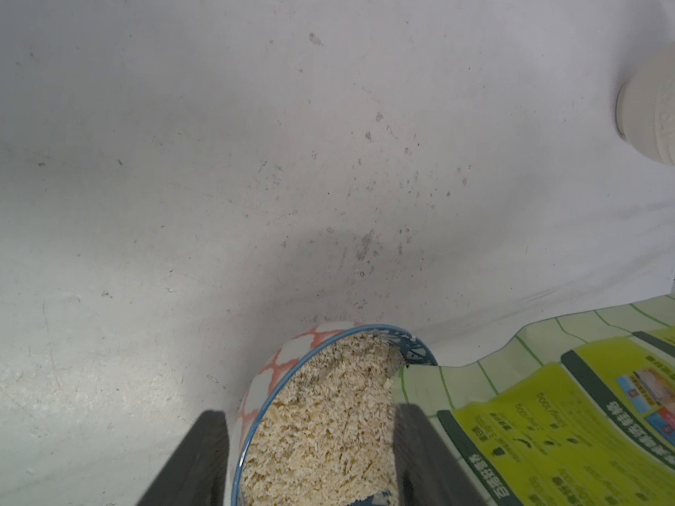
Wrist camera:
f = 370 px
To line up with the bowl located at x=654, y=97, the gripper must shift right.
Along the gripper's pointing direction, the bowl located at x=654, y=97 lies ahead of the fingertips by 27 centimeters.
